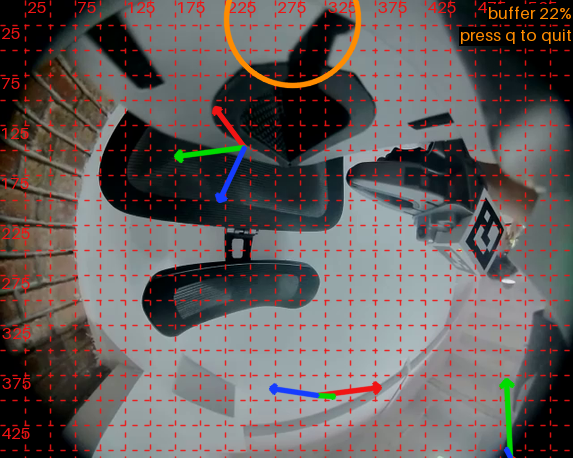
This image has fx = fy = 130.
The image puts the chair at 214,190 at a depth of 9.3in.
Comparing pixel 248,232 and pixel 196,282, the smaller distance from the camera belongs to pixel 196,282.
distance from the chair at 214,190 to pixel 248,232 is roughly 4.5in
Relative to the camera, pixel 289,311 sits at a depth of 15.5in.
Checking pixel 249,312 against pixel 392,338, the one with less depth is pixel 249,312.
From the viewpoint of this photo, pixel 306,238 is 16.6in away.
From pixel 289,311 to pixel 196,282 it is 12.1in.
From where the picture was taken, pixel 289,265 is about 11.9in away.
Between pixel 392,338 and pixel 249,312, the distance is 29.5in.
